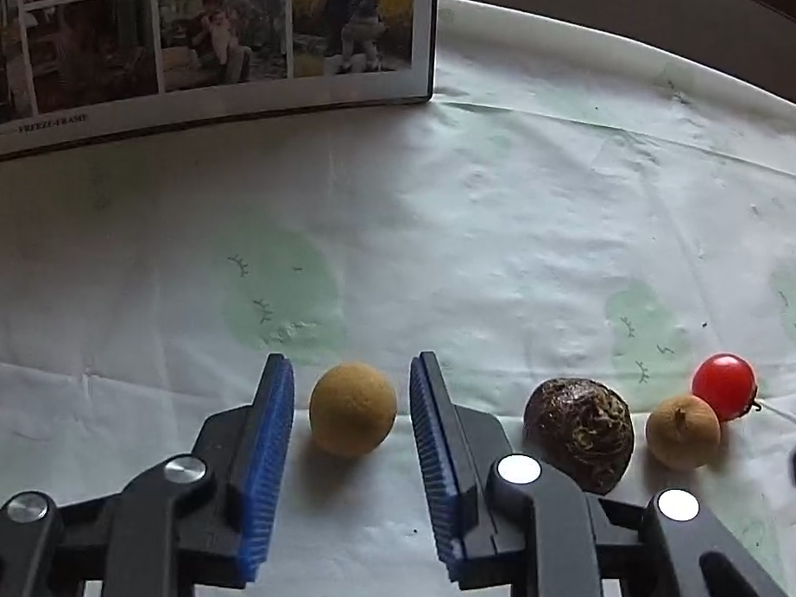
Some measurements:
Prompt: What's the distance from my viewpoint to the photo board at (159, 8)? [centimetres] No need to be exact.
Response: 22 cm

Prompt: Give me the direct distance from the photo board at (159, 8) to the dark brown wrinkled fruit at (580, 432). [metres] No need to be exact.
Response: 0.24 m

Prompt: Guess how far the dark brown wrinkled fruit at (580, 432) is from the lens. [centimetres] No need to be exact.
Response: 14 cm

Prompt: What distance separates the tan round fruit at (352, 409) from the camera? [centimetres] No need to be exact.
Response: 14 cm

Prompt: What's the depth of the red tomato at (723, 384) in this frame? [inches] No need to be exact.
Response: 6 in

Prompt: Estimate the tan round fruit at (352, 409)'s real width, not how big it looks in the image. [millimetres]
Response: 25 mm

